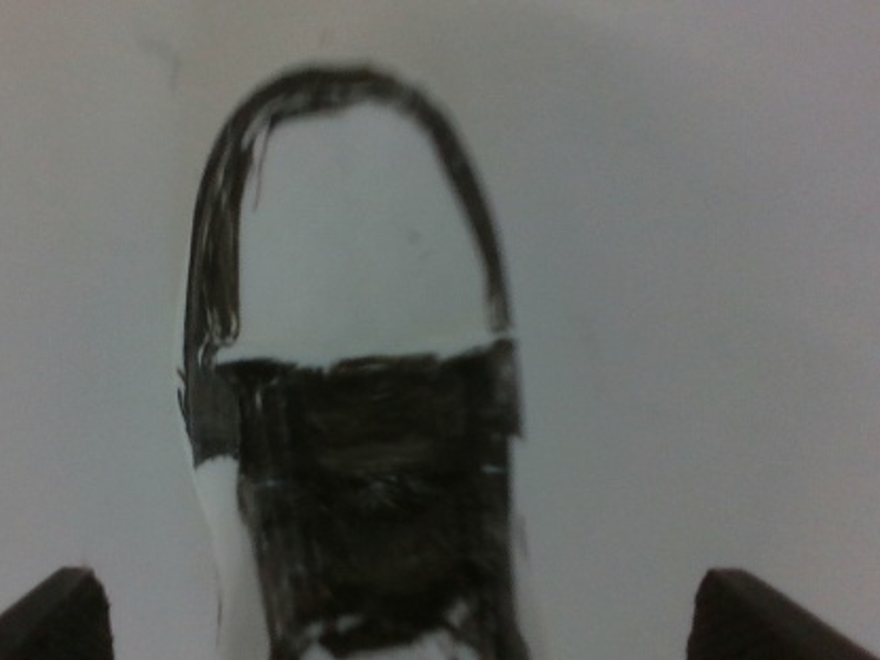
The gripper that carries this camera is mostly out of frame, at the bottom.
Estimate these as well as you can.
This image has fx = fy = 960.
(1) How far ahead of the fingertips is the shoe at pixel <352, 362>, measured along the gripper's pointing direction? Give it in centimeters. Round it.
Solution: about 2 centimeters
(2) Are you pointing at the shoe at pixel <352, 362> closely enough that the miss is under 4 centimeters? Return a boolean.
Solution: true
